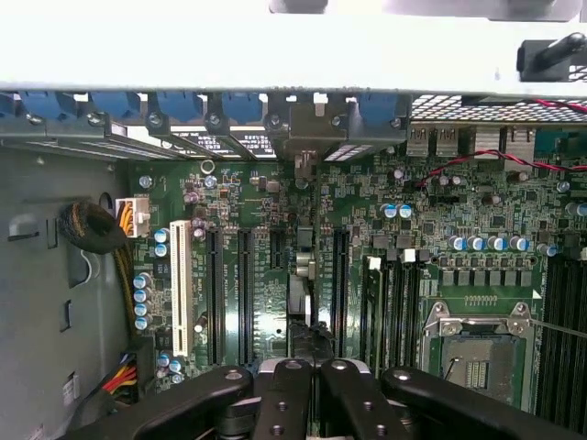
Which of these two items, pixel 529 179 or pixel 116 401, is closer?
pixel 116 401

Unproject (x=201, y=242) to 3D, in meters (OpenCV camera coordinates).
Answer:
(-0.059, 0.012, 0.233)

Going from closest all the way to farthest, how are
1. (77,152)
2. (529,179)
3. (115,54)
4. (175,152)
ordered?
(115,54) → (77,152) → (175,152) → (529,179)

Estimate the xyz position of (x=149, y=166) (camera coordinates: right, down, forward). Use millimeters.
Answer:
(-91, -37, 229)

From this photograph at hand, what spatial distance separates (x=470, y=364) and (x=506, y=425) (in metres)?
0.19

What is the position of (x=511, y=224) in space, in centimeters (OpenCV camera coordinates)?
(14.4, 0.0, 23.5)

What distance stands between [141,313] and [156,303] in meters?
0.01

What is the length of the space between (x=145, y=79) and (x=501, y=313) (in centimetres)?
25.3

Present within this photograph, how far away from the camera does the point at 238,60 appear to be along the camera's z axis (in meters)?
0.08

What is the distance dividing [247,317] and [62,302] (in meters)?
0.11

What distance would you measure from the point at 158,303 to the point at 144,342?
0.03m

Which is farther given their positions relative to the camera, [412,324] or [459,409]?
[412,324]

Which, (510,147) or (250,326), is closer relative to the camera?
(510,147)

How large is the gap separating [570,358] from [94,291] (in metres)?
0.31

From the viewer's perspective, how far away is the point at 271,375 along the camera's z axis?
102 millimetres

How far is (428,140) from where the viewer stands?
8.58 inches

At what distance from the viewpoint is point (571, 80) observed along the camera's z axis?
0.08 m

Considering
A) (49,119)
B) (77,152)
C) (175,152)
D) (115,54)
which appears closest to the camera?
(115,54)

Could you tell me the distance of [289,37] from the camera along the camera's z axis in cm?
7.8

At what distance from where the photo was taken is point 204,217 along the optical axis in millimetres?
232

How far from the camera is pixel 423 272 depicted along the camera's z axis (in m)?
0.24

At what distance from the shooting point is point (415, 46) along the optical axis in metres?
0.08

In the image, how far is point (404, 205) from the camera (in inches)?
8.92
